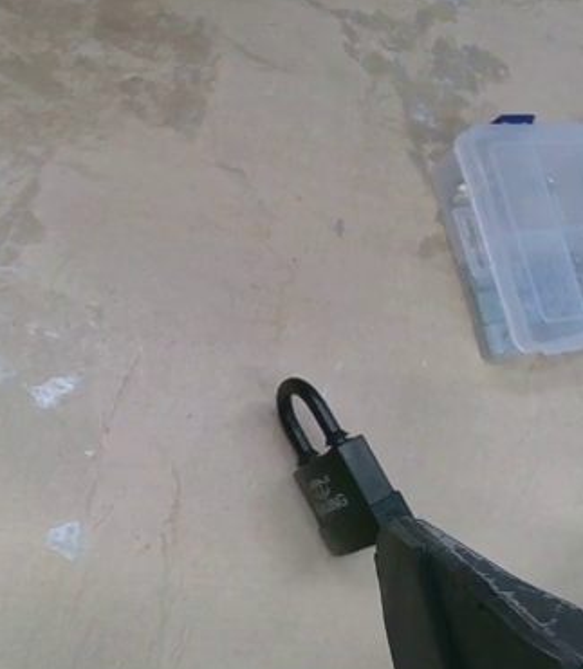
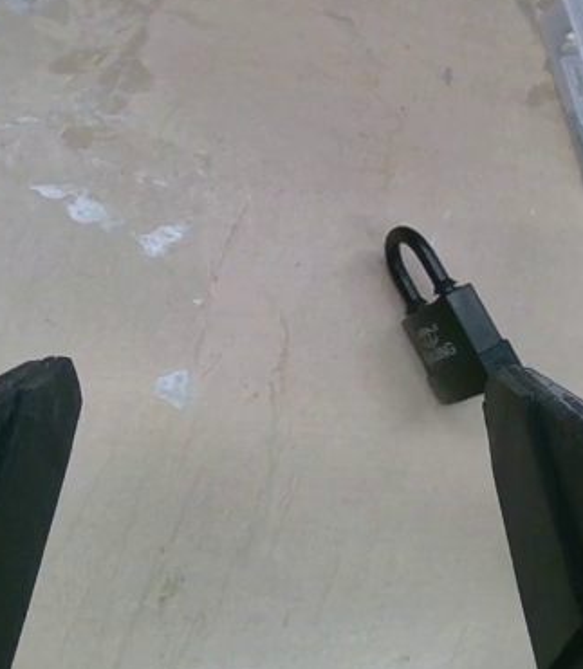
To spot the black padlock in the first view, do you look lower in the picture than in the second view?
yes
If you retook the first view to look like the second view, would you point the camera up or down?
down
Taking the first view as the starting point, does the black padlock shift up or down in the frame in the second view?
up
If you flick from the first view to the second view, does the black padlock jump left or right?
right
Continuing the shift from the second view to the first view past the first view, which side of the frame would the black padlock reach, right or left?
left
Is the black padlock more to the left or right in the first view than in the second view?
left
